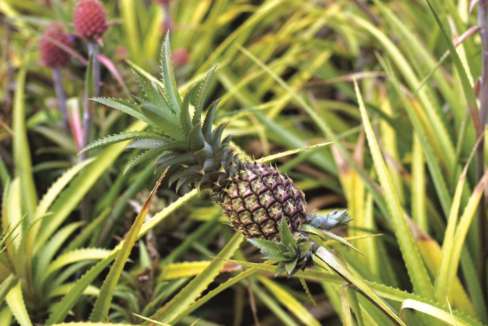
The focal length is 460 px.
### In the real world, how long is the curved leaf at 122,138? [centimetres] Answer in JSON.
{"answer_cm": 9.0}

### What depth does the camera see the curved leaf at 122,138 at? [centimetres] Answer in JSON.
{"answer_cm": 45.3}

